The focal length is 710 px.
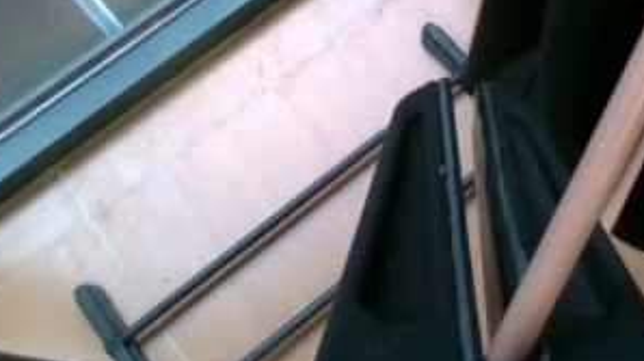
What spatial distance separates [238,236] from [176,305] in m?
0.148

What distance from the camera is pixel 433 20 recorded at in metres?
1.278

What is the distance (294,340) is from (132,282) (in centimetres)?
29.5

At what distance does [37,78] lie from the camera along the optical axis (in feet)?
4.190

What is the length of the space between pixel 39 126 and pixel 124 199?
0.650 feet

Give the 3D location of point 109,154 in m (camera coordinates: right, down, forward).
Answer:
(-0.373, -0.050, 1.320)

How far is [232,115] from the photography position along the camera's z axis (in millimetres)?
1296

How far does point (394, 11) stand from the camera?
129.8cm

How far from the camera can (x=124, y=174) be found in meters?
1.301

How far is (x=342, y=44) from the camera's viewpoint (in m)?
1.297

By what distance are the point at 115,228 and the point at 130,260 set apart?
0.068 meters

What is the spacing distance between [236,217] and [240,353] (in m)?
0.225

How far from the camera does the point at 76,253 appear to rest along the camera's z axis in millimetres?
1270

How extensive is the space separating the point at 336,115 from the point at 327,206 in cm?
16.6

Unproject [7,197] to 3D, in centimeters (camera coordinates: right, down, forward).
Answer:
(-54.7, 2.7, 132.7)

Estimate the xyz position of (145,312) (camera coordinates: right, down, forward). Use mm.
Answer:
(-280, 212, 1210)

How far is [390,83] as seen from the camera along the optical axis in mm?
1255

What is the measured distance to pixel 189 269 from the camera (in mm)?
1219
